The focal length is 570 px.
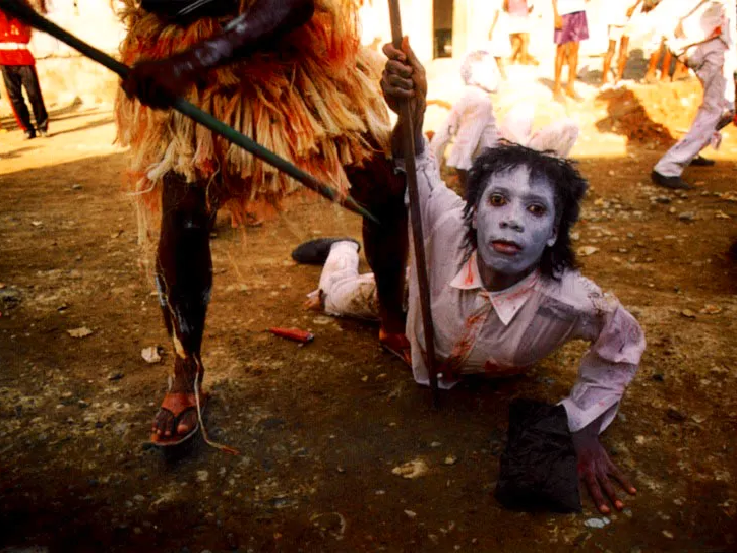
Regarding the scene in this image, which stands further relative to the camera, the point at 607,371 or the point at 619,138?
the point at 619,138

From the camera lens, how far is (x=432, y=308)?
2222mm

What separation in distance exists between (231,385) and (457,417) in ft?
3.21

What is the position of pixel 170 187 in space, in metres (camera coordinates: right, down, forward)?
(-0.68, -0.31, 1.98)

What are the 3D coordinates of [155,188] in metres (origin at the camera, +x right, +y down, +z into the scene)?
(-0.78, -0.32, 2.11)

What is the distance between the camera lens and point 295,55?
2.00 m

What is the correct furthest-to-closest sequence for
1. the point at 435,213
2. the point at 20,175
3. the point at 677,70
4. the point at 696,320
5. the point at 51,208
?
the point at 677,70, the point at 20,175, the point at 51,208, the point at 696,320, the point at 435,213

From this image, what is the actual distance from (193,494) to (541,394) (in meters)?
1.40

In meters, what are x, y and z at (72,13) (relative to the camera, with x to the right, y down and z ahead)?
(-5.64, -5.01, 11.05)

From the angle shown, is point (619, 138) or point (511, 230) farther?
point (619, 138)

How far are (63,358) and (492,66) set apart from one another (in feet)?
15.6

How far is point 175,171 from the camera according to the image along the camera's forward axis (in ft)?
6.35

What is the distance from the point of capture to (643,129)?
738 cm

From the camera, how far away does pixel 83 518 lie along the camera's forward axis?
1819 mm

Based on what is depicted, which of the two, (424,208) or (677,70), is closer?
(424,208)

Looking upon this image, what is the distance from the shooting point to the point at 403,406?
2.31 meters

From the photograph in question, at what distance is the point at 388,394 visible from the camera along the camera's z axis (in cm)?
239

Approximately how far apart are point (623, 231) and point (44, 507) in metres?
4.09

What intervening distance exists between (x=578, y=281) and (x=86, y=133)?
8.64 meters

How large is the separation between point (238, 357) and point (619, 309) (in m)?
1.69

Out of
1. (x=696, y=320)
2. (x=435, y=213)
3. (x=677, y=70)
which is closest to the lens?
(x=435, y=213)

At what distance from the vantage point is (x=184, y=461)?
2.05 metres

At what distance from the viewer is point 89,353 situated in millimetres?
2748
